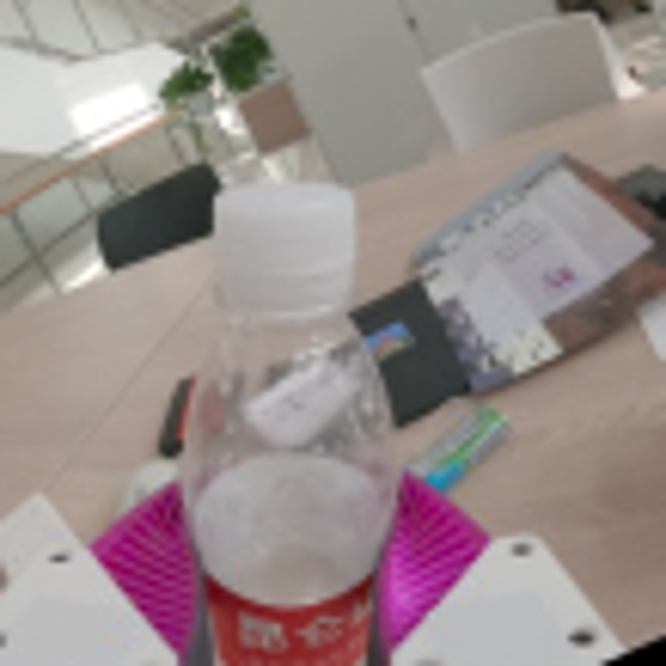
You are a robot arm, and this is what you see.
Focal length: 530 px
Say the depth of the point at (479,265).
0.496 m.
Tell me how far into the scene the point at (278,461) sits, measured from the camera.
0.098 m.
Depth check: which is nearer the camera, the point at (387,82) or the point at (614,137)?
The point at (614,137).
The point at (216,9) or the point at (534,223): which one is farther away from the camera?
The point at (216,9).
